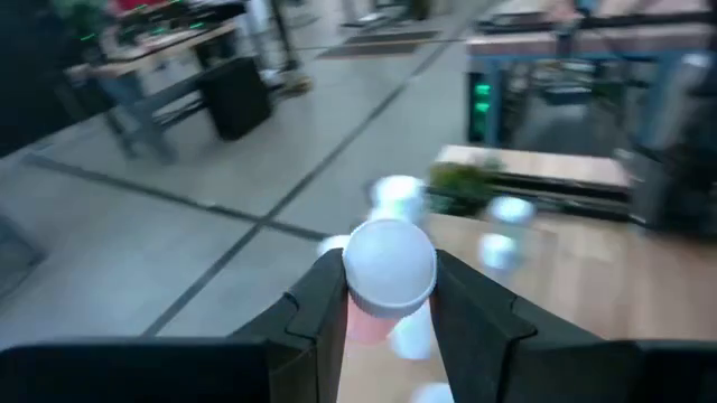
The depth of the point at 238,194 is 8 feet.
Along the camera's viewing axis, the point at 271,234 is 7 feet out.
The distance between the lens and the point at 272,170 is 9 feet.
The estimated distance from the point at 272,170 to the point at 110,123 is 6 feet.
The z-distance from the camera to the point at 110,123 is 11 feet.
